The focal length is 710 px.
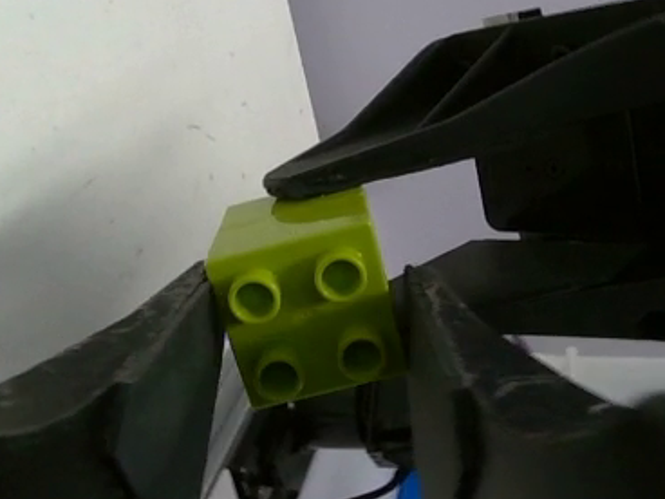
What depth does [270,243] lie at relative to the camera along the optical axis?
0.430 feet

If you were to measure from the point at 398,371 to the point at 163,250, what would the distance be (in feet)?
0.957

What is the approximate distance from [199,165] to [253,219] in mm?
317

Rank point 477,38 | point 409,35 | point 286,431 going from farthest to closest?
1. point 409,35
2. point 286,431
3. point 477,38

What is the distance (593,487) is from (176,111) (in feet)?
1.347

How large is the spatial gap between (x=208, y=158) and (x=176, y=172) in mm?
47

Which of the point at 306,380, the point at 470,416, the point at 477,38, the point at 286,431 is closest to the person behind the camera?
the point at 470,416

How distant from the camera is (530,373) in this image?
0.288 ft

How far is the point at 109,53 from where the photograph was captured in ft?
1.204

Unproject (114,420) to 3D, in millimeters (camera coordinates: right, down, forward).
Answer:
(-24, 19, 79)

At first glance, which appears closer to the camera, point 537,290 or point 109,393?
point 109,393

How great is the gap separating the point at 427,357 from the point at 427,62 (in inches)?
4.29

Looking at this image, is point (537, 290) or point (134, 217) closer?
point (537, 290)

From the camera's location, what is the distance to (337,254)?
0.417 feet

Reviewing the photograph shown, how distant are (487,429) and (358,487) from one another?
70.6 cm

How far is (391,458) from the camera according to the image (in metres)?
0.501

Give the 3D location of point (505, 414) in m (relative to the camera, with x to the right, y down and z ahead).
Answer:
(0.017, 0.016, 0.071)

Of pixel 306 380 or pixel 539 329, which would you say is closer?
pixel 306 380

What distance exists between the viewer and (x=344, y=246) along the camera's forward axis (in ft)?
0.429

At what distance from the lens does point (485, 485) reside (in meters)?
0.069

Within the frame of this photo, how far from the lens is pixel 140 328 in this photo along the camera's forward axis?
10.4cm

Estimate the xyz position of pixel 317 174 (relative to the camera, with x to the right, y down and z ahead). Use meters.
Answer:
(-0.003, -0.016, 0.153)

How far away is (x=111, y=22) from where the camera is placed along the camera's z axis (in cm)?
37.0
